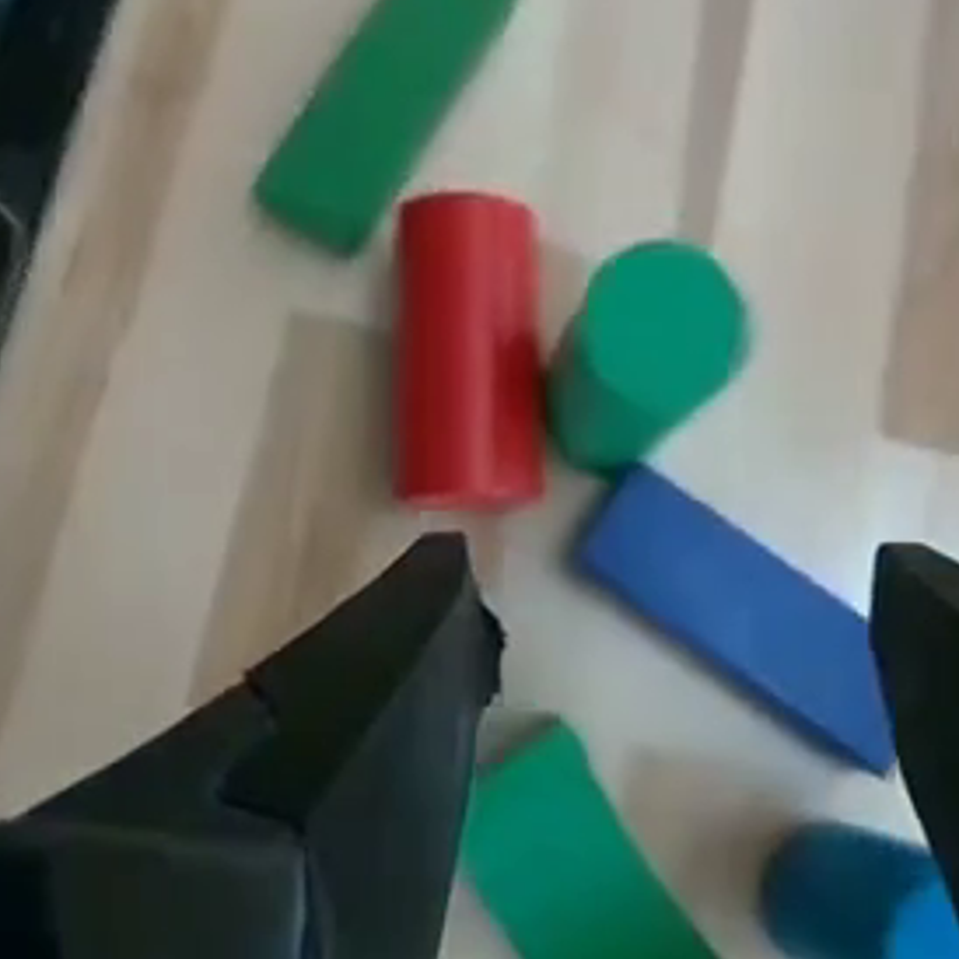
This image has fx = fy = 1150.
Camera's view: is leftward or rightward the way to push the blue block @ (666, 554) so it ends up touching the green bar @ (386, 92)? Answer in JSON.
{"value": "leftward"}
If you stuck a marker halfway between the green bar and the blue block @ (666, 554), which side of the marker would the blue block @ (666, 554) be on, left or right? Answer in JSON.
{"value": "right"}
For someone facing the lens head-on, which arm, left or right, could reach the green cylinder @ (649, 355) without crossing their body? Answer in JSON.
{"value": "left"}
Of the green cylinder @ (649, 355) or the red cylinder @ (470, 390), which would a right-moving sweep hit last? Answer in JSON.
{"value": "the green cylinder"}
